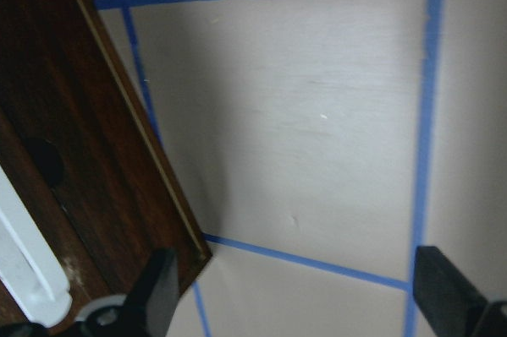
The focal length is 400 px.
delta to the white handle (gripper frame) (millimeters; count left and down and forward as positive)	167, 44, 80
